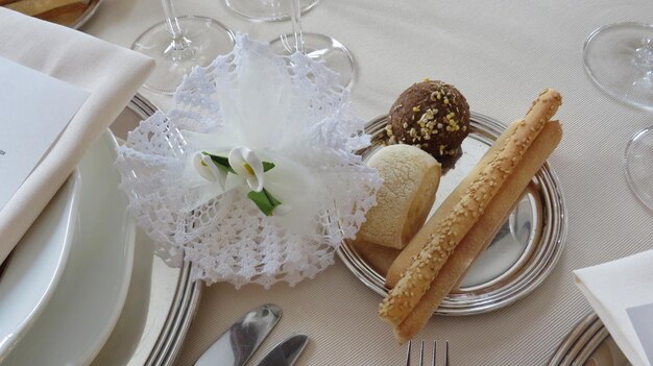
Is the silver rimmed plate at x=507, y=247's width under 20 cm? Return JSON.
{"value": true}
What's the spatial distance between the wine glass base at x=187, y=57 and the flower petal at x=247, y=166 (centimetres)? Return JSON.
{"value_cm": 24.1}
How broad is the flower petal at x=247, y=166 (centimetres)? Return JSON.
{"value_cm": 1.6}
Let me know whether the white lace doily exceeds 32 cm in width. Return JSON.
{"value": false}
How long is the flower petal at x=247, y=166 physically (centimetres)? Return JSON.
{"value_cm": 3.0}
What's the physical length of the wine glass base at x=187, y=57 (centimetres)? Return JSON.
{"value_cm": 8.3}
